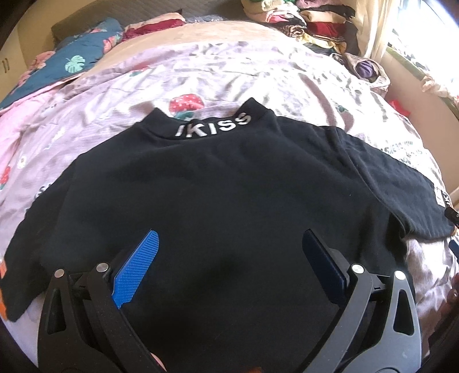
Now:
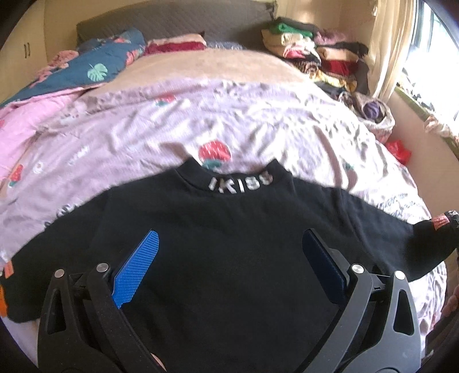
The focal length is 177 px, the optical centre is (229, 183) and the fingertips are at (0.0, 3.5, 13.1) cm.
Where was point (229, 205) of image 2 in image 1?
[200, 150]
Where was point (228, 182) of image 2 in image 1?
[197, 126]
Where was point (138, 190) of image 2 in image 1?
[103, 152]
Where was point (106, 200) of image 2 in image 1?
[74, 170]
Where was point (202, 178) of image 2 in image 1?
[169, 127]
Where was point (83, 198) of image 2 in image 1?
[56, 175]
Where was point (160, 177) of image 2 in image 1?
[124, 133]
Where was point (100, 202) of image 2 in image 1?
[69, 173]
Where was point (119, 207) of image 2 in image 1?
[84, 172]
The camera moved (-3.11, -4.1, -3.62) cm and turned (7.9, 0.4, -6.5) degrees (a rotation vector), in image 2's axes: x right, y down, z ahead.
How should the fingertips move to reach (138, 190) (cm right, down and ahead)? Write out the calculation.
Same point in image 1: (103, 152)
Lens distortion: too large to triangulate
Estimated depth ~ 21.7 cm
Right of the camera ~ -12.1 cm
Down from the camera ~ 1.0 cm
From the fingertips = (right, down, depth) - fingertips = (-12.1, 1.0, 21.7) - (0.0, 3.5, 13.1) = (-12.1, -2.5, 8.6) cm
Between the fingers? no
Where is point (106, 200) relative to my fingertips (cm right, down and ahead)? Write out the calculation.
Same point in image 1: (74, 170)
Lens distortion: too large to triangulate
Estimated depth ~ 19.9 cm
Right of the camera ~ -16.7 cm
Down from the camera ~ 2.5 cm
From the fingertips = (right, down, depth) - fingertips = (-16.7, 2.5, 19.9) - (0.0, 3.5, 13.1) = (-16.7, -1.0, 6.8) cm
Between the fingers? no
